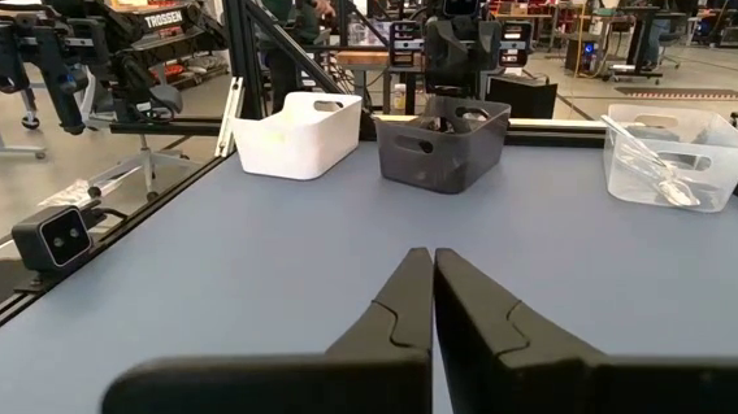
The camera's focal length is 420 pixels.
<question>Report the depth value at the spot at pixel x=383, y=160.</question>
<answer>About 571 millimetres from the camera.</answer>
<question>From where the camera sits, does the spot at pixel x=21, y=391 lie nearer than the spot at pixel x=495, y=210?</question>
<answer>yes</answer>
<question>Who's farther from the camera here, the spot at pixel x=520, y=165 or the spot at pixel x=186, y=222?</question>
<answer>The spot at pixel x=520, y=165.</answer>
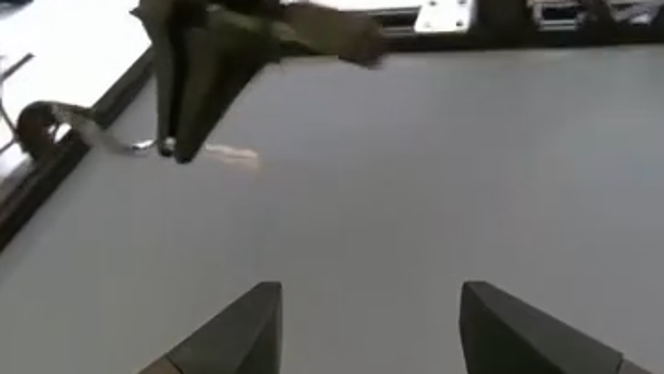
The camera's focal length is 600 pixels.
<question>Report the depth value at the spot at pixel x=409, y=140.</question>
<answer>About 473 millimetres from the camera.</answer>
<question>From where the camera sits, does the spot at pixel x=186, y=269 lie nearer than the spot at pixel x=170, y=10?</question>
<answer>no</answer>
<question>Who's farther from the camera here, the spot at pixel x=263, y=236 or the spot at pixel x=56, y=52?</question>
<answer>The spot at pixel x=56, y=52.</answer>
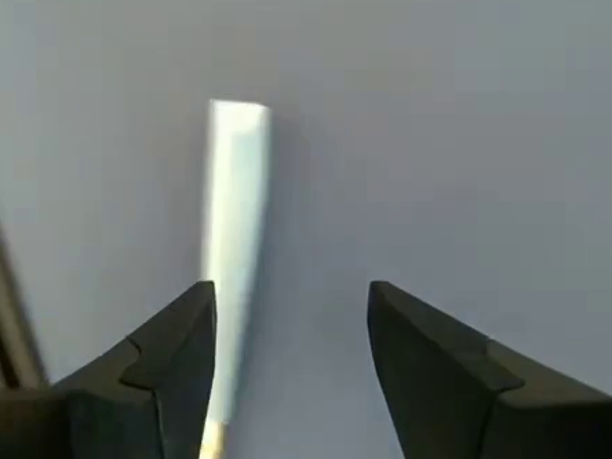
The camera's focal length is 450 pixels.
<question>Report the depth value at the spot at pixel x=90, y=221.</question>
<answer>About 138 millimetres from the camera.</answer>
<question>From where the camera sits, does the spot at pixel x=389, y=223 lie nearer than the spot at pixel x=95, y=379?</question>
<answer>no</answer>
